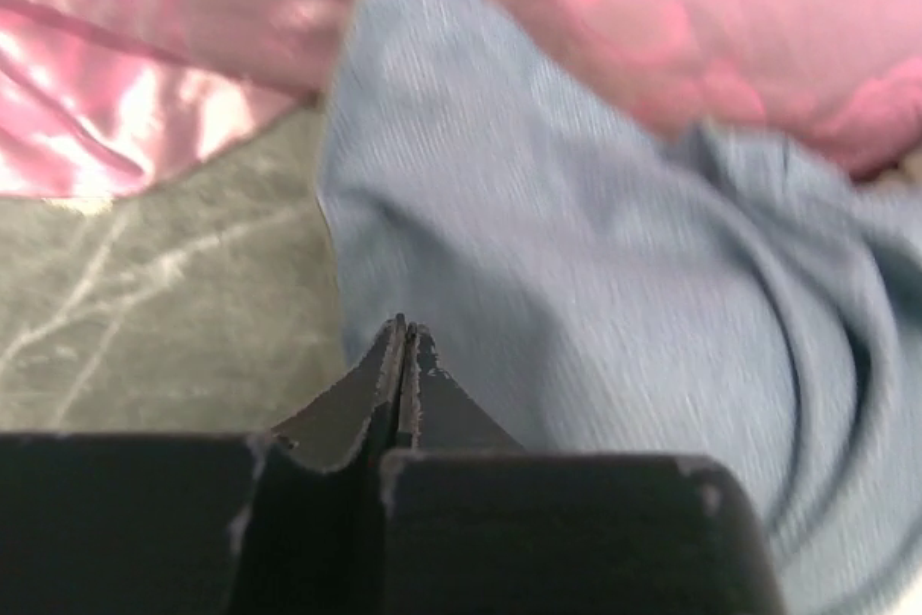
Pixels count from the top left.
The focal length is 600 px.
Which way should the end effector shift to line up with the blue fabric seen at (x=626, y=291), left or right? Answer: right
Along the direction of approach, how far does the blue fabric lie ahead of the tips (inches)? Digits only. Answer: 0.8
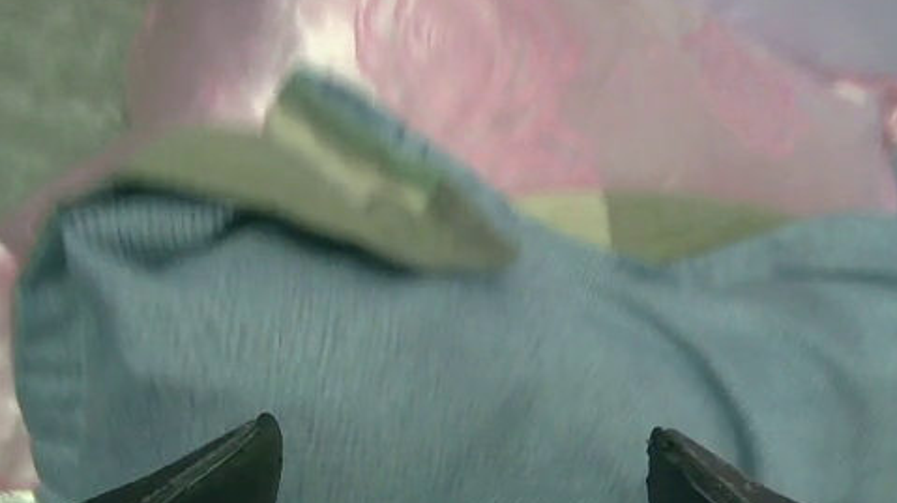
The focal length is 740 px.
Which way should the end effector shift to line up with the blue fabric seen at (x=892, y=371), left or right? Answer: right
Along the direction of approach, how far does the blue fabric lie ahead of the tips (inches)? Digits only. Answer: 5.1
